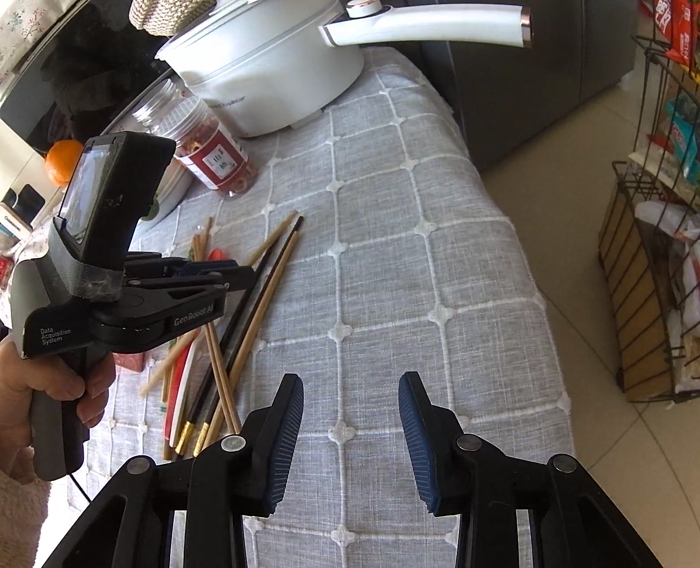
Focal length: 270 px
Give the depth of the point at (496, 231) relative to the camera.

It's roughly 21.3 cm from the lens.

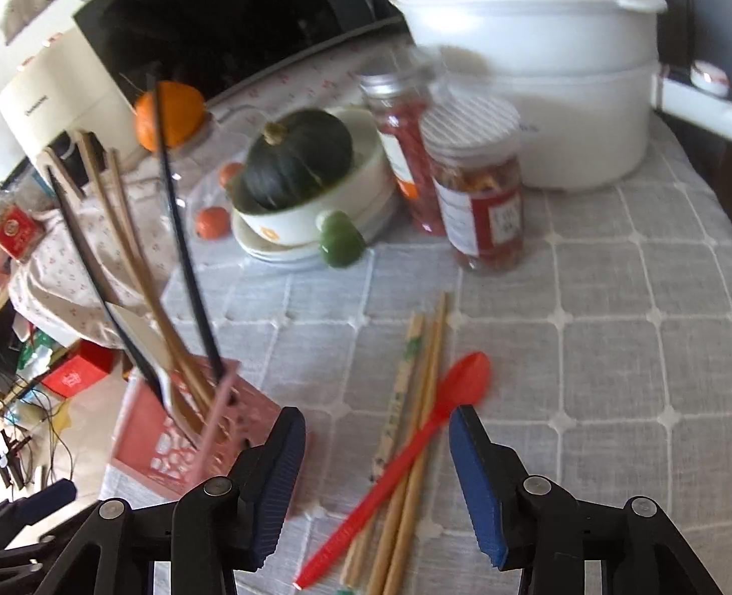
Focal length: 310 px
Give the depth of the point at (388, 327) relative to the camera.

It's roughly 26.5 cm from the lens.

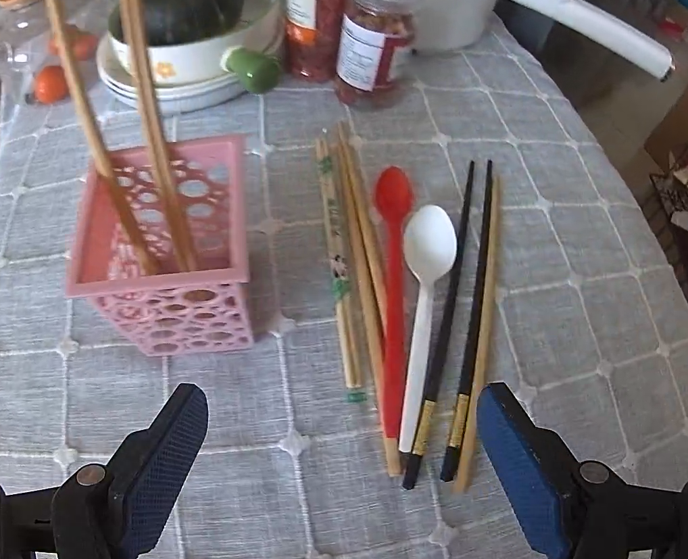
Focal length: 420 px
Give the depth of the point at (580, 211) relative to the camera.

It's roughly 31.4 cm from the lens.

